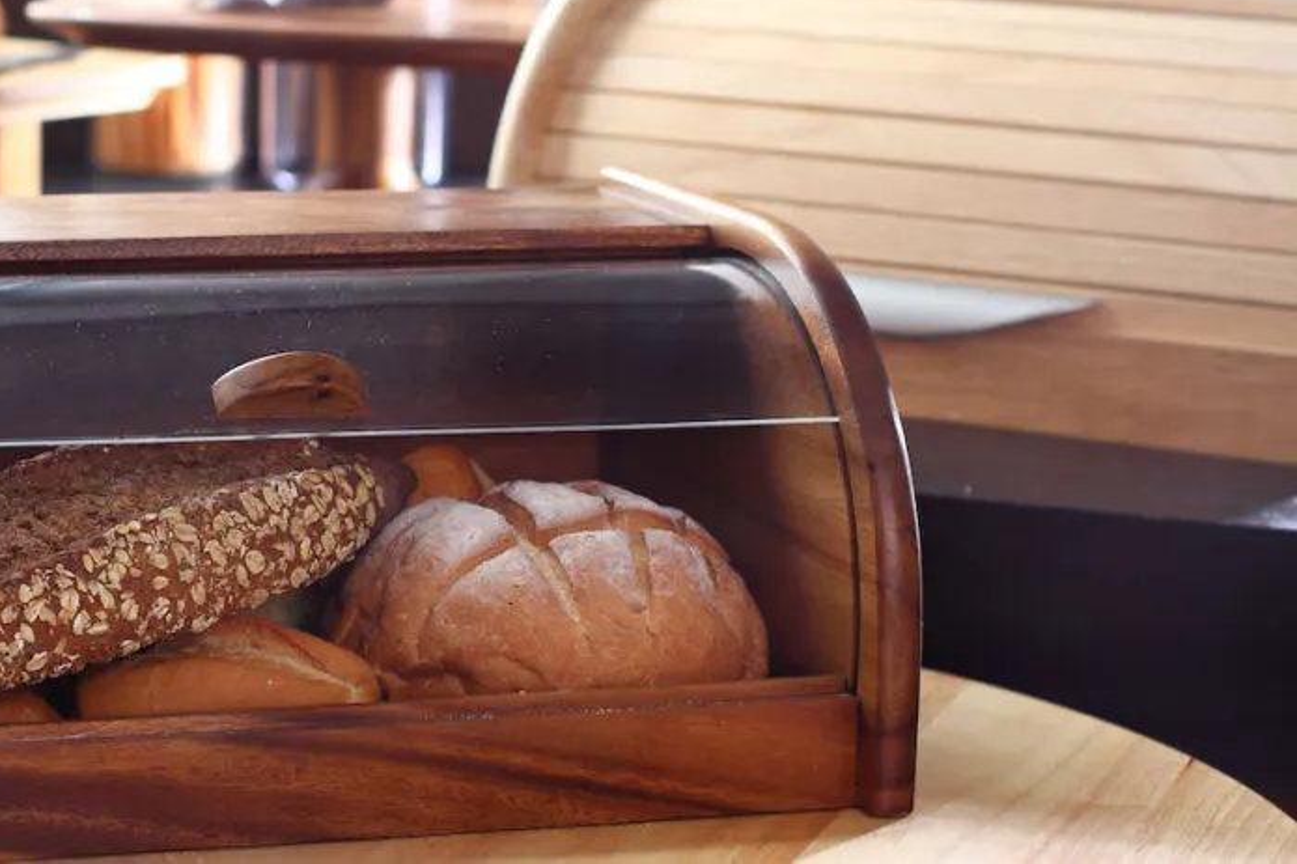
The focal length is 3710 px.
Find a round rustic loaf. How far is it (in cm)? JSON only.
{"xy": [549, 598], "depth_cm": 129.3}
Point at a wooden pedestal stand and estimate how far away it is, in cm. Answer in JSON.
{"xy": [323, 43], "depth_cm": 182.2}
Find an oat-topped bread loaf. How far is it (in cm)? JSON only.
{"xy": [53, 573], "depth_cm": 125.0}
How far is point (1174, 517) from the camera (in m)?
1.50
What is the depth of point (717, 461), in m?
1.36
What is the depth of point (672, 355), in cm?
129.5
